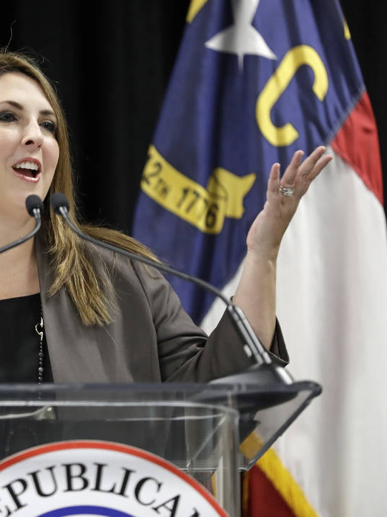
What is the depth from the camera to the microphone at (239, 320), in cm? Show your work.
Edge pixels: (61, 194), (236, 384)
Real size parallel to the image plane: about 35.9 cm
Size in the image = sqrt((236 - 61)^2 + (384 - 194)^2) = 258 px
Focal length: about 3730 px
Distance = focal length * real size / size in the image = 3730 * 35.9 / 258 = 519.0 cm
